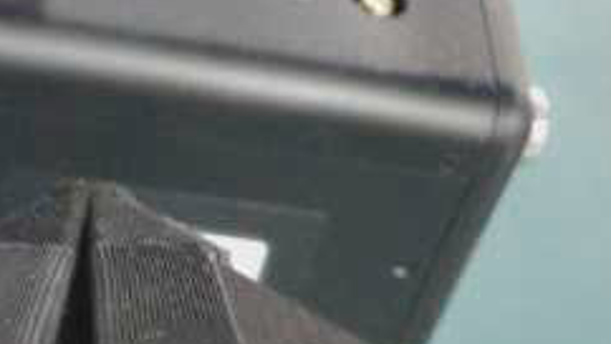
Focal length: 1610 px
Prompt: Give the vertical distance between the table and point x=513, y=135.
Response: It's 18.9cm up.

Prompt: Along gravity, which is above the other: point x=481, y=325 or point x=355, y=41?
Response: It's point x=355, y=41.

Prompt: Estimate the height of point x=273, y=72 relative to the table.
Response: Its height is 19.2cm.

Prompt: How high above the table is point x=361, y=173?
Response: Its height is 17.6cm.

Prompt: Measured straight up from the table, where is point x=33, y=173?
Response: Its height is 16.3cm.

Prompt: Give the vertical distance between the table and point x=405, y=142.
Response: Its height is 18.5cm.

